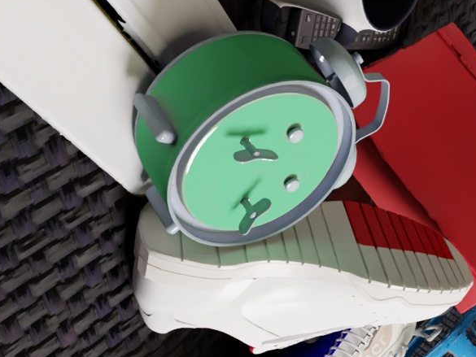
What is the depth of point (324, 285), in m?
0.49
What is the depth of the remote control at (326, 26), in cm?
59.6
